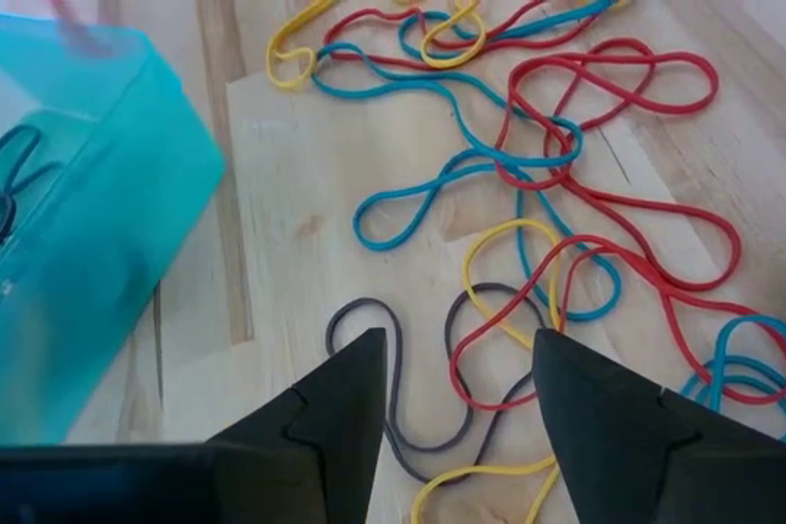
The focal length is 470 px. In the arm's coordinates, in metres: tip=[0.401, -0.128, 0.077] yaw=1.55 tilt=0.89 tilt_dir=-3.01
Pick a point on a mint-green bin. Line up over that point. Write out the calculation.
Mint-green bin: at (105, 153)
Going straight down, the gripper lands at: (483, 410)
Error right in the image ≈ -0.128 m
Error up in the image ≈ 0.084 m
Image right, in the arm's axes = (cos(yaw), sin(yaw)) = (cos(1.55), sin(1.55)) = (0.021, 1.000)
Image up, in the arm's axes = (-sin(yaw), cos(yaw)) = (-1.000, 0.021)
Move = error right * image right + error up * image up = -0.128 * (0.021, 1.000) + 0.084 * (-1.000, 0.021) = (-0.087, -0.126) m
Target = tip + move = (0.401, -0.128) + (-0.087, -0.126) = (0.314, -0.254) m
Distance to move = sqrt((-0.087)^2 + (-0.126)^2) = 0.153 m
Lined up already (within 0.02 m)? 0.153 >= 0.02, so no
